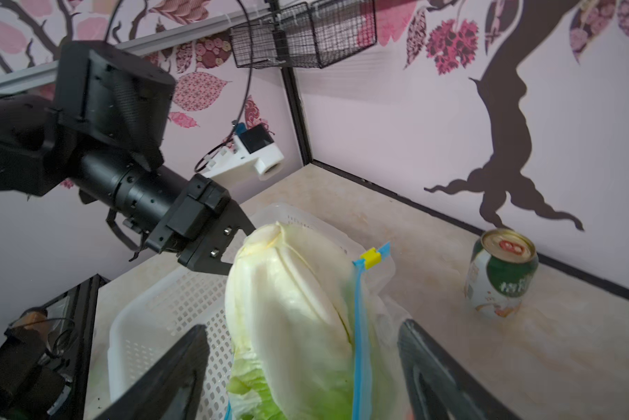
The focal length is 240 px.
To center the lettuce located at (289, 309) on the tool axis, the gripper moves 0.6 centimetres to the left and 2.4 centimetres down.
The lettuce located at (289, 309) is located 3.9 centimetres from the end effector's fingertips.
